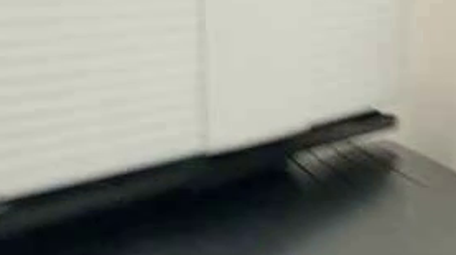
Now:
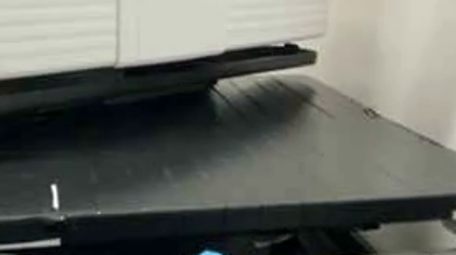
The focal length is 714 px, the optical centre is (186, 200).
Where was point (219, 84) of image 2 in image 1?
[299, 156]
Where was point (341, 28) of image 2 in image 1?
[424, 90]
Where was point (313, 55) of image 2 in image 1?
[394, 119]
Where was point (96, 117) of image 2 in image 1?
[181, 201]
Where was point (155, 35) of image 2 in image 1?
[239, 117]
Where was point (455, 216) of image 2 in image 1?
out of view
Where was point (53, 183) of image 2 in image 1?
out of view
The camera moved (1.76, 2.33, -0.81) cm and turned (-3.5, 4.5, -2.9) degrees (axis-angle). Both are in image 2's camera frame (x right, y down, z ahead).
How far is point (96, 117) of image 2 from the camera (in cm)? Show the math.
Same point in image 1: (181, 201)
Lens distortion: small
With the camera's turn undone = (181, 201) rotated by (3.5, -4.5, 2.9) degrees = (126, 156)
Parallax in y = 156 - 117 = 39 px
Pixels from centre = 156 - 200 = -44 px
Depth = (focal length * move down - pixels from centre * move ahead) / parallax = (714 * 2.33 - (-44) * (-0.81)) / 39 = (1663.62 - 35.64) / 39 = 1627.98 / 39 = 41.7 cm
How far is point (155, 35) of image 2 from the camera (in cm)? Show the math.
Same point in image 1: (239, 117)
Lens distortion: small
With the camera's turn undone = (239, 117) rotated by (3.5, -4.5, 2.9) degrees = (188, 74)
Parallax in y = 74 - 35 = 39 px
Pixels from centre = 74 - 200 = -126 px
Depth = (focal length * move down - pixels from centre * move ahead) / parallax = (714 * 2.33 - (-126) * (-0.81)) / 39 = (1663.62 - 102.06) / 39 = 1561.56 / 39 = 40.0 cm
